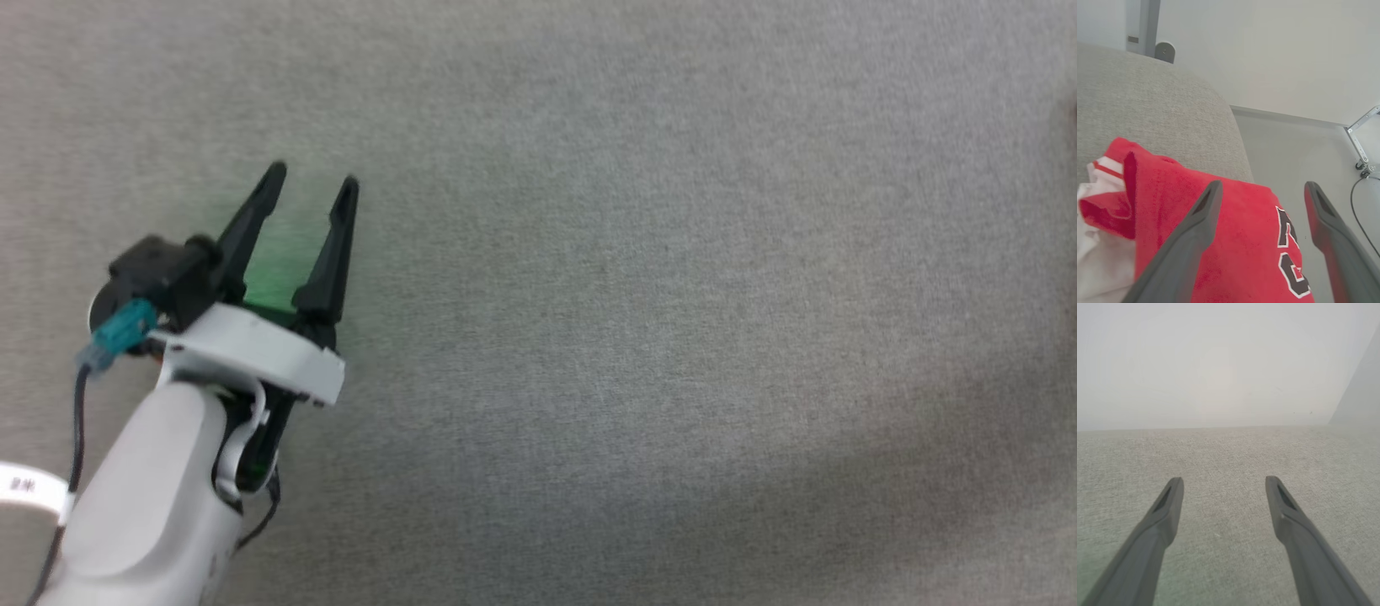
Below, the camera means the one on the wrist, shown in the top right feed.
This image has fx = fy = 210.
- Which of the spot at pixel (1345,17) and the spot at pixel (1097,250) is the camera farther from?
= spot at pixel (1345,17)
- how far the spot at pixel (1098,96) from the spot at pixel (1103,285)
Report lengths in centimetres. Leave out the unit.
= 19.4
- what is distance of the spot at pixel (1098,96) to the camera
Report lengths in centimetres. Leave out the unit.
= 25.6
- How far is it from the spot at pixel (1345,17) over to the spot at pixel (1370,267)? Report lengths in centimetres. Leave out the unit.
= 67.7
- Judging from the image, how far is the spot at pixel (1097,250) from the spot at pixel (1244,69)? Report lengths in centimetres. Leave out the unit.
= 59.2
